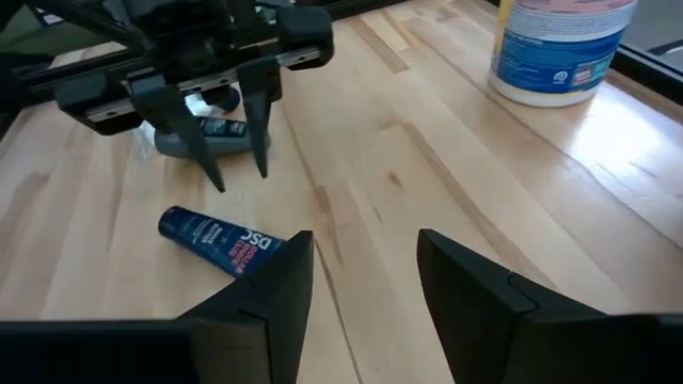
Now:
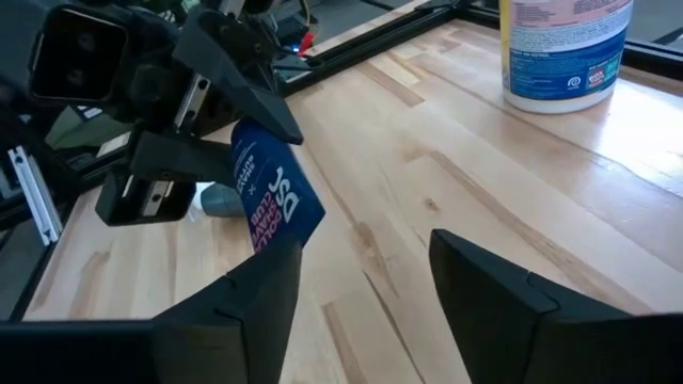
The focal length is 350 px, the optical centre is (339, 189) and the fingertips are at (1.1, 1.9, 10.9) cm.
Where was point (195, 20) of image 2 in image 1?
out of view
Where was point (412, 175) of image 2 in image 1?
[382, 145]
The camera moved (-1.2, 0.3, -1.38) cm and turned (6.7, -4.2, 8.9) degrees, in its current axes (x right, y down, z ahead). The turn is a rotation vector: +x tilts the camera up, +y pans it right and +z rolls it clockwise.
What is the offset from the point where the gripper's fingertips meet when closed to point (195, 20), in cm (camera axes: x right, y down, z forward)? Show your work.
Same point in image 1: out of view, so can't triangulate
Depth by eye ≈ 16.6 cm
Right of the camera = (x - centre x) * depth / focal length = (195 - 339) * 16.6 / 350 = -6.8 cm
Down from the camera = (y - centre y) * depth / focal length = (20 - 189) * 16.6 / 350 = -8.0 cm
Offset = (right, down, depth) - fingertips = (-6.8, -8.0, 16.6) - (1.1, 1.9, 10.9) = (-7.9, -9.9, 5.7) cm
If I closed now, would that point be between the fingertips? no
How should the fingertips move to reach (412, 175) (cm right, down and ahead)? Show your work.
Same point in image 1: (382, 145)
Lens distortion: small
Without the rotation = (382, 145) rotated by (-6.7, 4.2, -8.9) degrees = (404, 178)
Shift in x = 404 - 412 = -8 px, too small to triangulate
Depth by eye ≈ 35.9 cm
Right of the camera = (x - centre x) * depth / focal length = (412 - 339) * 35.9 / 350 = 7.5 cm
Down from the camera = (y - centre y) * depth / focal length = (175 - 189) * 35.9 / 350 = -1.4 cm
Offset = (right, down, depth) - fingertips = (7.5, -1.4, 35.9) - (1.1, 1.9, 10.9) = (6.4, -3.3, 25.0) cm
If I closed now, would that point be between the fingertips? no
